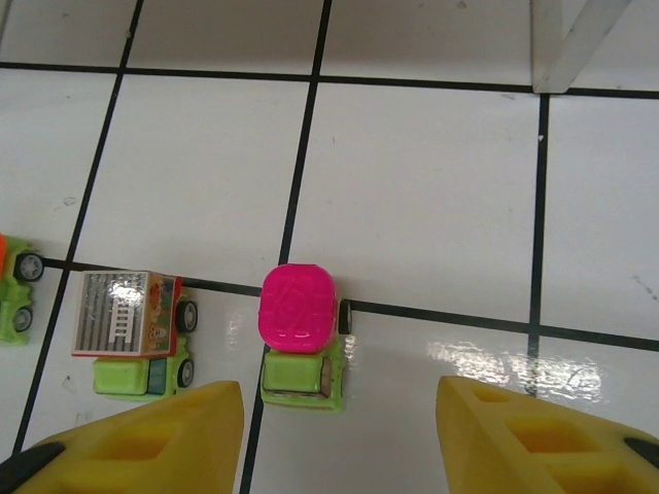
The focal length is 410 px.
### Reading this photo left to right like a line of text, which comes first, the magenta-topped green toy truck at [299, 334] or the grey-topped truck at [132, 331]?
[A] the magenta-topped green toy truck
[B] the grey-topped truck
B

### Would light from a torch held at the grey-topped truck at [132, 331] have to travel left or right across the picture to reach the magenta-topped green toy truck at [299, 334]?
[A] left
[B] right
B

